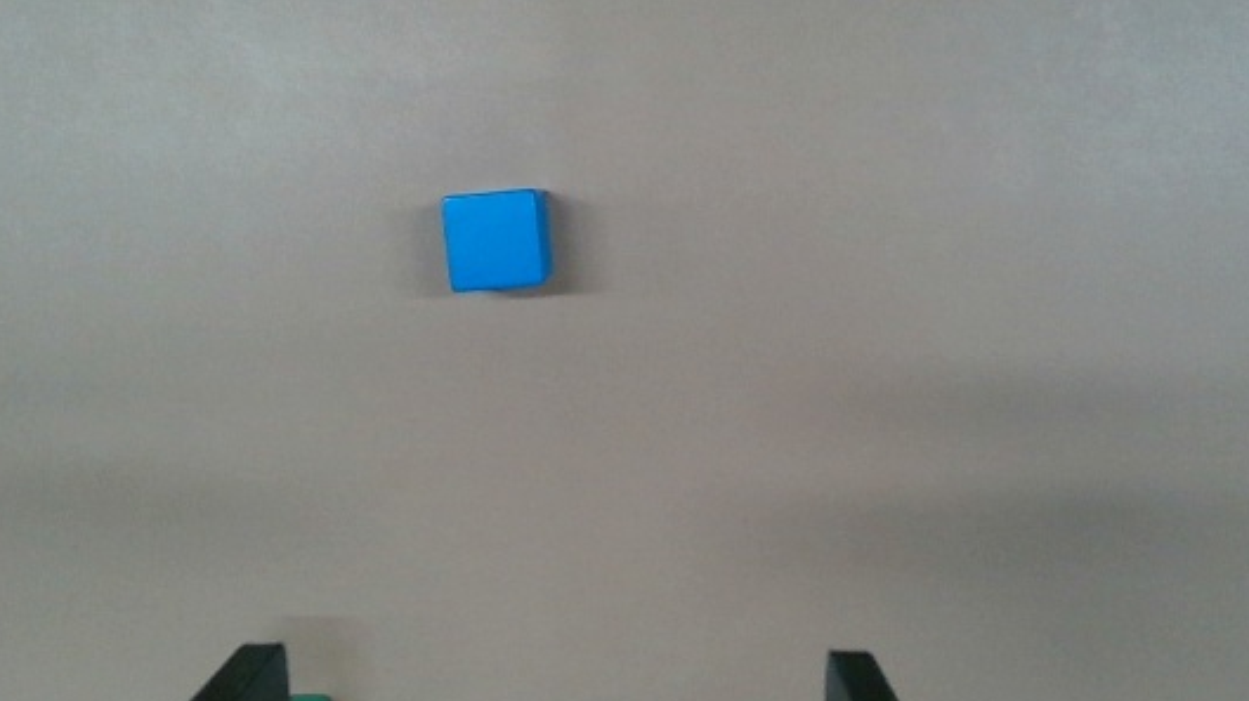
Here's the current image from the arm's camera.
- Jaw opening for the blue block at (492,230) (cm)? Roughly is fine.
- 5 cm
